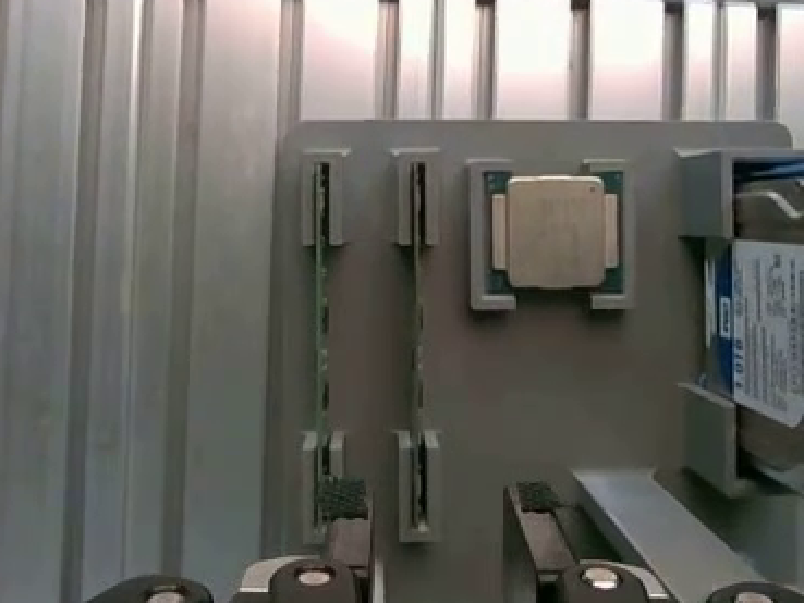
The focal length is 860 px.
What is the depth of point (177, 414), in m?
0.343
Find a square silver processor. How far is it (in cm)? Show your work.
Position in the image: (556, 214)
Opposite edges: (554, 177), (554, 288)
Apparent size = 288 - 177 = 111 px
Physical size ≈ 4.3 cm
Distance = focal length × physical size / apparent size = 860 × 4.3 / 111 = 33.3 cm
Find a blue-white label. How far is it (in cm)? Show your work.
Position in the image: (794, 318)
Opposite edges: (793, 244), (793, 425)
Apparent size = 425 - 244 = 181 px
Physical size ≈ 5.8 cm
Distance = focal length × physical size / apparent size = 860 × 5.8 / 181 = 27.6 cm
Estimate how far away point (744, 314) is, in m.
0.305
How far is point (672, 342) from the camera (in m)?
0.347
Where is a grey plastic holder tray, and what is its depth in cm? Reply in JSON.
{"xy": [545, 388], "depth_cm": 34.3}
